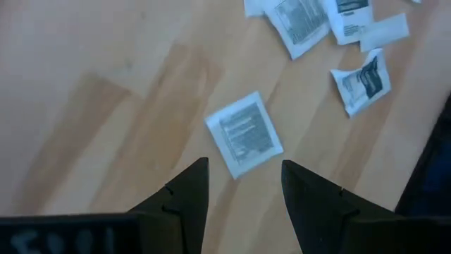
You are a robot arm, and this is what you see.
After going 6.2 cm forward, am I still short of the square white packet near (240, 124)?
yes
